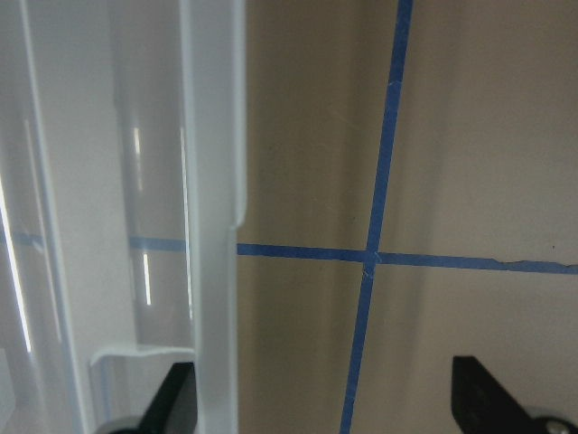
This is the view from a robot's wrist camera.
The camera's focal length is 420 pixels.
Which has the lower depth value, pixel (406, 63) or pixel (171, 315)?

pixel (406, 63)

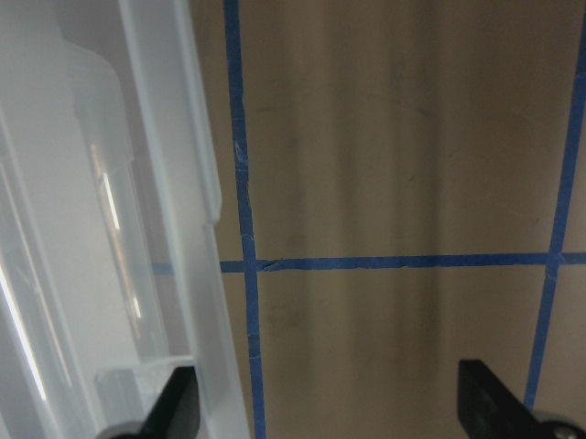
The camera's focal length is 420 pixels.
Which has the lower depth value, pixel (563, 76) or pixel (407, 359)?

pixel (563, 76)

